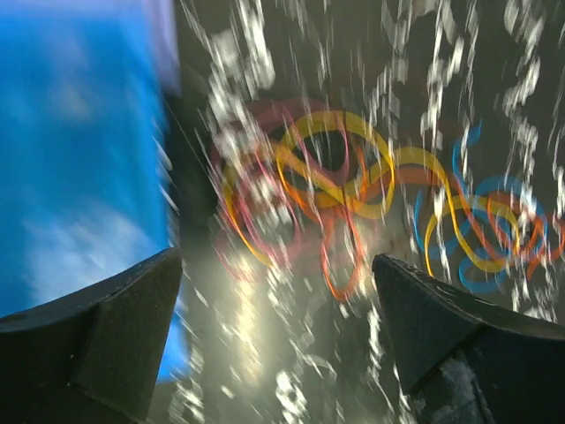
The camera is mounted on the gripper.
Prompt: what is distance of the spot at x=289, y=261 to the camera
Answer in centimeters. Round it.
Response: 33 centimeters or so.

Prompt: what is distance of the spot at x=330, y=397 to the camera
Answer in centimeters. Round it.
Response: 35 centimeters or so.

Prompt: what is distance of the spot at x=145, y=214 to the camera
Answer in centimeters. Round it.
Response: 29 centimeters or so.

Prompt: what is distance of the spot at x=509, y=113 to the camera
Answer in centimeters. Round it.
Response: 39 centimeters or so.

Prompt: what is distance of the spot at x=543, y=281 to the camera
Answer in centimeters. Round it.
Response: 42 centimeters or so.

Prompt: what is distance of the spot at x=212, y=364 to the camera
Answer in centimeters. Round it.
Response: 32 centimeters or so.

